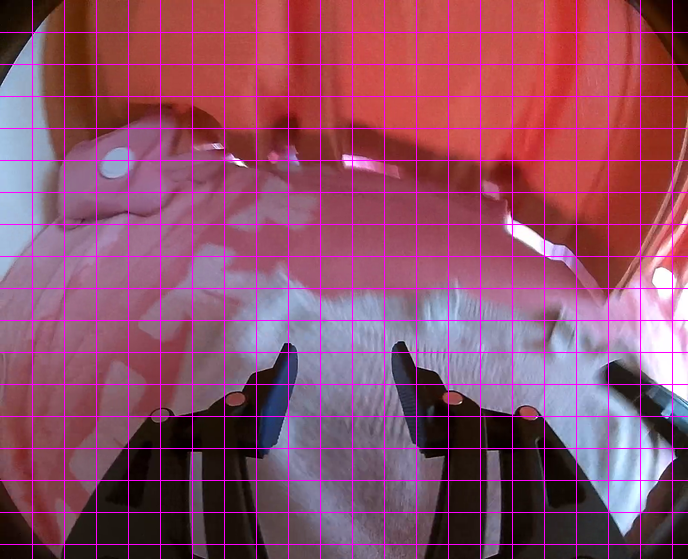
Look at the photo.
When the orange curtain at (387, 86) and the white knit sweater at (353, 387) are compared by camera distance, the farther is the orange curtain.
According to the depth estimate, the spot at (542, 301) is 9.6 in from the camera.
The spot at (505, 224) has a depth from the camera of 13.6 in.
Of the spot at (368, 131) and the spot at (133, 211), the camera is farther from the spot at (368, 131).
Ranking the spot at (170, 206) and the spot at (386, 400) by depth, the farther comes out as the spot at (170, 206).
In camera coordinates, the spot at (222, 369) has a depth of 5.6 in.
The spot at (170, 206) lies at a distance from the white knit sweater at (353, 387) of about 11.5 in.
